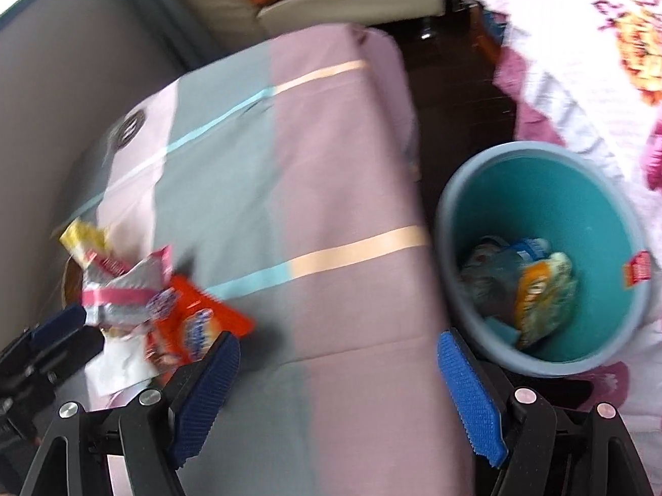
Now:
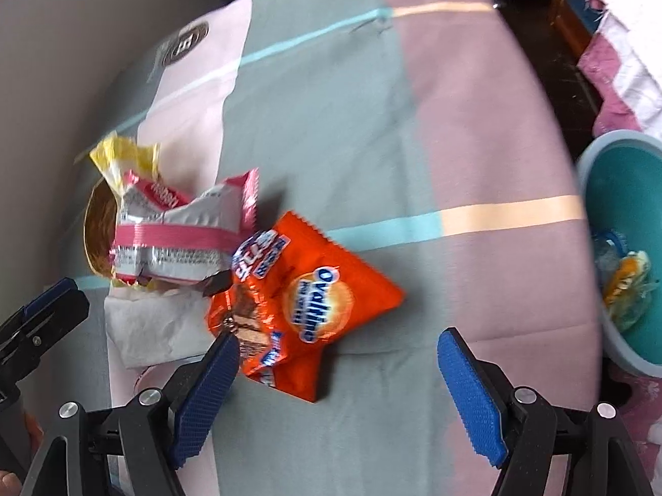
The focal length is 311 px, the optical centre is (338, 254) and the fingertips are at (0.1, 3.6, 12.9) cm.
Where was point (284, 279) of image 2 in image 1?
[178, 319]
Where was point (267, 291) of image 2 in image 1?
[167, 328]
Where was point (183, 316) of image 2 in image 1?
[134, 354]
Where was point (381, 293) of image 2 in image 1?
[239, 325]
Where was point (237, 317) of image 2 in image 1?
[162, 349]
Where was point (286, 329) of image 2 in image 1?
[182, 352]
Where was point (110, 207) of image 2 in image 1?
[80, 275]
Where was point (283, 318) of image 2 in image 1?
[178, 345]
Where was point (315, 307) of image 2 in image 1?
[198, 338]
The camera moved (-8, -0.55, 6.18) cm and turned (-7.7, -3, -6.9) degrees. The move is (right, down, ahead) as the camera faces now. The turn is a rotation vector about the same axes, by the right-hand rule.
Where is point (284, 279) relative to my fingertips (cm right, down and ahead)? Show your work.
Same point in image 1: (178, 319)
Lens distortion: too large to triangulate
Estimated depth ≈ 14.0 cm
Right of the camera = (x - centre x) · depth / focal length = (284 - 338) · 14.0 / 311 = -2.4 cm
Down from the camera = (y - centre y) · depth / focal length = (279 - 254) · 14.0 / 311 = 1.1 cm
Offset = (right, down, depth) - fingertips = (-2.4, 1.1, 14.0) - (0.1, 3.6, 12.9) = (-2.5, -2.5, 1.1) cm
If I closed now, would that point be between the fingertips? no
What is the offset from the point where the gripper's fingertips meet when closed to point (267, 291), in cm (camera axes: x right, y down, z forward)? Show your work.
Same point in image 1: (167, 328)
Lens distortion: too large to triangulate
Estimated depth ≈ 13.6 cm
Right of the camera = (x - centre x) · depth / focal length = (267 - 338) · 13.6 / 311 = -3.1 cm
Down from the camera = (y - centre y) · depth / focal length = (291 - 254) · 13.6 / 311 = 1.6 cm
Offset = (right, down, depth) - fingertips = (-3.1, 1.6, 13.6) - (0.1, 3.6, 12.9) = (-3.2, -2.0, 0.7) cm
If I closed now, would that point be between the fingertips? maybe
